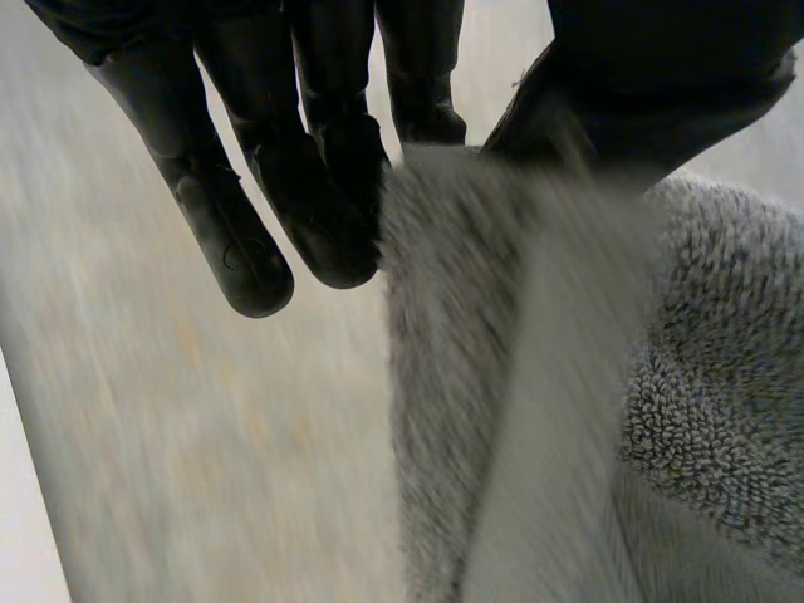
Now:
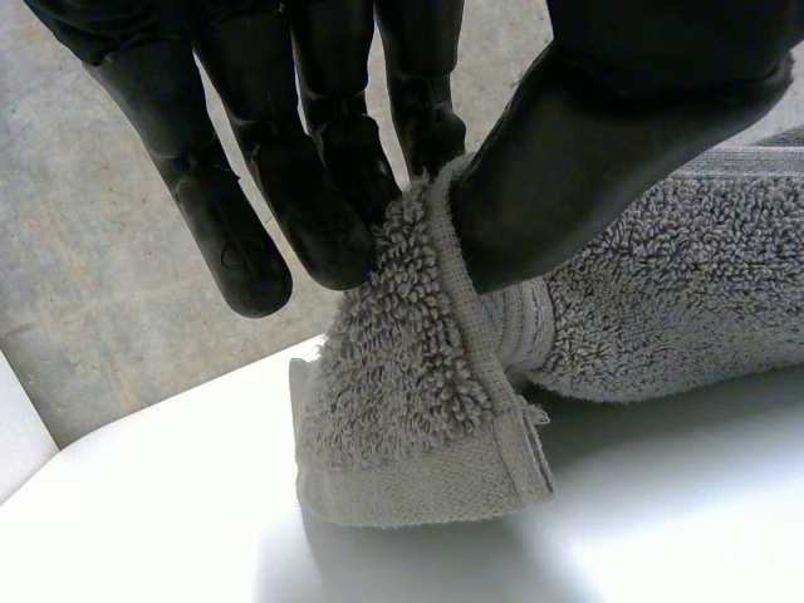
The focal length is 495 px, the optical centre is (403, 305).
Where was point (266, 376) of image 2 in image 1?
out of view
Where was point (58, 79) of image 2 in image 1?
[209, 513]
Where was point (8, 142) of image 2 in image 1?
[164, 574]
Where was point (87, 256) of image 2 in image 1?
out of view
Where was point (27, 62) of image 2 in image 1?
[187, 502]
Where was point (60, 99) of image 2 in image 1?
[209, 530]
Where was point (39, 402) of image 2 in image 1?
out of view
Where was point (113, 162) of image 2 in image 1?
[246, 580]
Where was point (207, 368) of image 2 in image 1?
out of view
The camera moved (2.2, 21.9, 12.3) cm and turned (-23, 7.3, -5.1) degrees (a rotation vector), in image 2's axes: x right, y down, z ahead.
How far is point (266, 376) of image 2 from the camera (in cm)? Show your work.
Same point in image 1: out of view, so can't triangulate
Estimated depth ≈ 51.5 cm
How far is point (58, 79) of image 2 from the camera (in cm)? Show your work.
Same point in image 1: (209, 513)
Lens distortion: small
Corrected for the turn = (209, 513) rotated by (23, -7.3, 5.1) degrees = (141, 289)
Shift in y = 289 - 79 = 210 px
Pixels from centre = 289 - 305 = -16 px
Depth = (focal length × move down - pixels from centre × move ahead) / shift = (495 × 21.9 - (-16) × 12.3) / 210 = (10840.5 - (-196.8)) / 210 = 11037.3 / 210 = 52.6 cm
